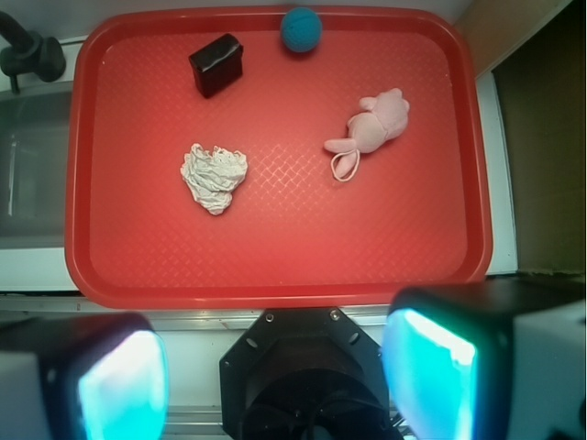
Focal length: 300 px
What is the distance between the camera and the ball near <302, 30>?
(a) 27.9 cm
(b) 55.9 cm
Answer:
(a) 27.9 cm
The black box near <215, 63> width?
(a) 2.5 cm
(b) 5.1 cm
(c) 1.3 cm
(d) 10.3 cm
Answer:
(b) 5.1 cm
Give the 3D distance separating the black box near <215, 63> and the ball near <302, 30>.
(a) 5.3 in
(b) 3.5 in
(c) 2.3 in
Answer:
(b) 3.5 in
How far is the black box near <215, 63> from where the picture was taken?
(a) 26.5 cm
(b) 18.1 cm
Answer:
(a) 26.5 cm
